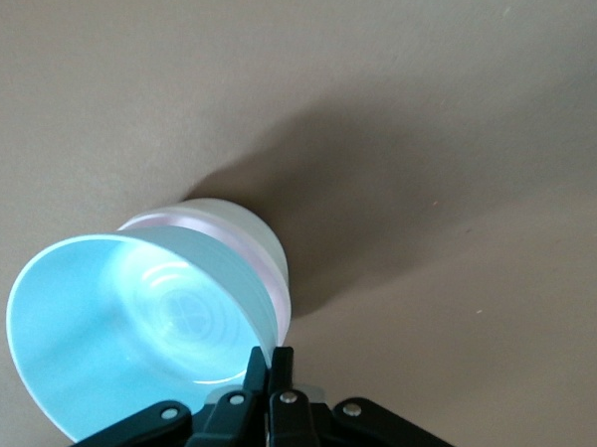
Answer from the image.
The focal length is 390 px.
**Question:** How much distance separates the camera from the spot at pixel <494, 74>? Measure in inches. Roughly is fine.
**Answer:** Estimated at 8 inches.

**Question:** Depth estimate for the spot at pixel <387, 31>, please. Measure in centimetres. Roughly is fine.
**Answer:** Maybe 20 centimetres.

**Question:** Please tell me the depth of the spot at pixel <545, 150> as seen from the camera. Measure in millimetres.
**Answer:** Estimated at 214 millimetres.

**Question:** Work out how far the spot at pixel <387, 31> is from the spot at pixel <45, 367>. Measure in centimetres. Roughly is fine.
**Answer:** Straight line: 24 centimetres.

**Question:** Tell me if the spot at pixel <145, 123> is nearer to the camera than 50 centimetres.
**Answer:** yep

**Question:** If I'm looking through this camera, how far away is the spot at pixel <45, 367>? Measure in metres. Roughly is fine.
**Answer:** Roughly 0.17 metres.

